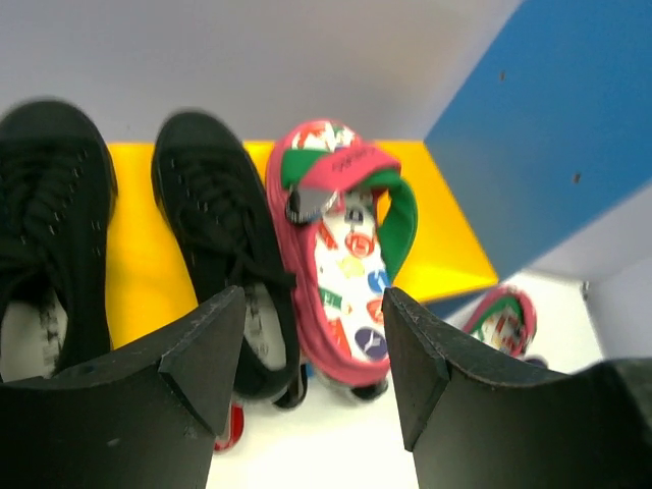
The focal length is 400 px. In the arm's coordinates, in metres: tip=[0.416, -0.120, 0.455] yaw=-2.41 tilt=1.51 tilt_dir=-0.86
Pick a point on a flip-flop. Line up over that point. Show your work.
Flip-flop: at (346, 266)
Spot straight below the gripper: (257, 380)
Error right in the picture ≈ 0.065 m
Error up in the picture ≈ 0.102 m
Picture right, in the arm's axes = (cos(yaw), sin(yaw)) = (cos(-2.41), sin(-2.41)) = (-0.744, -0.668)
Picture up, in the arm's axes = (-sin(yaw), cos(yaw)) = (0.668, -0.744)
Move = error right × picture right + error up × picture up = 0.065 × (-0.744, -0.668) + 0.102 × (0.668, -0.744) = (0.020, -0.119) m
Goal = tip + move = (0.416, -0.120) + (0.020, -0.119) = (0.436, -0.239) m
Length of the move = √(0.020² + (-0.119)²) = 0.121 m
Lined up to begin with (within 0.02 m)? 0.121 ≥ 0.02, so no
